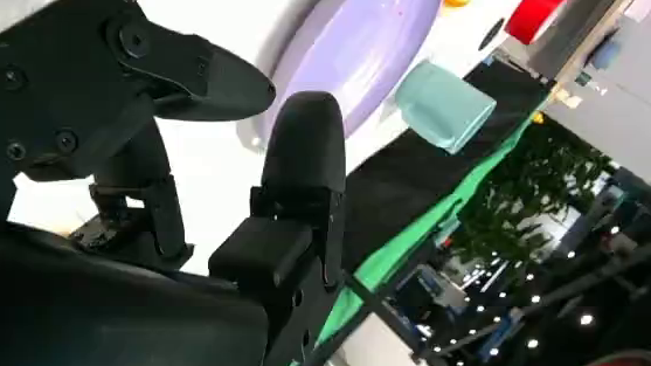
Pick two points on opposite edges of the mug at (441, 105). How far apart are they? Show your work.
Real size ≈ 8.1 cm
Opposite edges: (421, 136), (459, 79)
Size in the image = √((459 − 421)² + (136 − 79)²) = 69 px
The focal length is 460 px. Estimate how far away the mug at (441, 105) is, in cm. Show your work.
Distance from the camera = focal length × real size ÷ size in the image = 460 × 8.1 ÷ 69 = 54.0 cm
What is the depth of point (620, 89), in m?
2.231
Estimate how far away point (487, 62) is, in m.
1.148
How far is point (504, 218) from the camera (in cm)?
434.5
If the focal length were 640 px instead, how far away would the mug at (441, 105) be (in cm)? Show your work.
Distance from the camera = focal length × real size ÷ size in the image = 640 × 8.1 ÷ 69 = 75.1 cm
